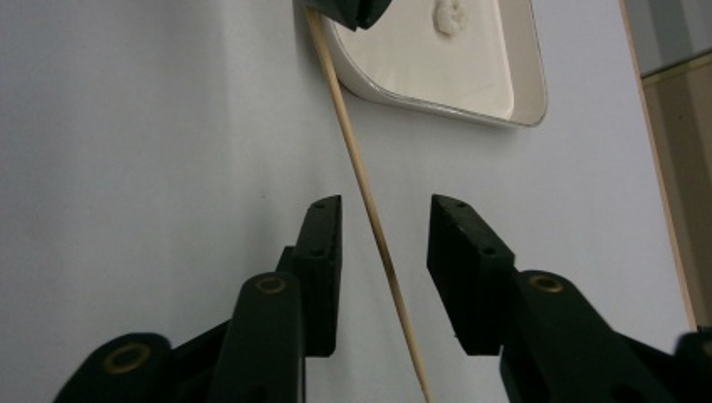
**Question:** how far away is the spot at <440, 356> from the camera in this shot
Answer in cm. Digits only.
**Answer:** 15.8

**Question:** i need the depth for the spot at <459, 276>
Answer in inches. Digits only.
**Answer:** 3.1

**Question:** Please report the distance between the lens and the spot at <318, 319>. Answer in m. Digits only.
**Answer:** 0.072

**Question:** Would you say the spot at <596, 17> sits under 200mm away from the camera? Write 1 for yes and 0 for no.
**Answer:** 0

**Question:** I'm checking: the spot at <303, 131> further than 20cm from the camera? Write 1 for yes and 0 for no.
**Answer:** 0

